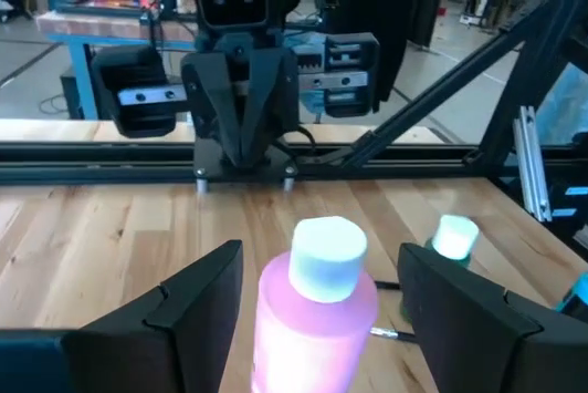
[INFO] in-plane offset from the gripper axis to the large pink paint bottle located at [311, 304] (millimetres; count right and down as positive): -3, 25
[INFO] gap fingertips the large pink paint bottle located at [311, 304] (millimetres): 29
